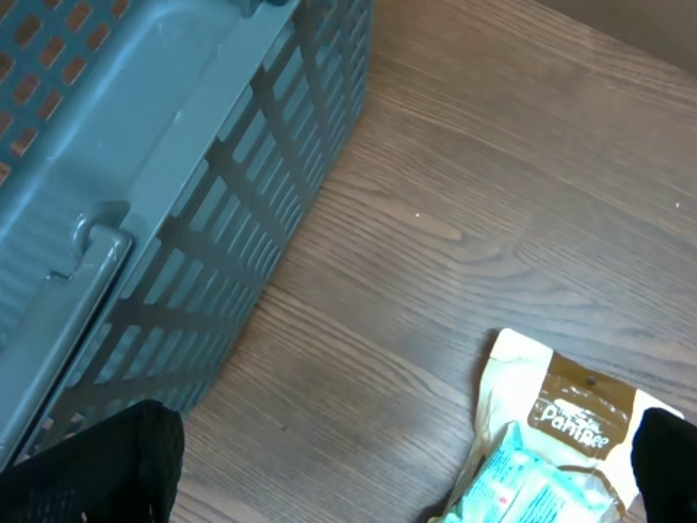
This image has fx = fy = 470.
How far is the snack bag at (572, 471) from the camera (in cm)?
34.4
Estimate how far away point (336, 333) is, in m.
0.404
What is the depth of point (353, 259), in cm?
41.8
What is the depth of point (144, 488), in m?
0.086
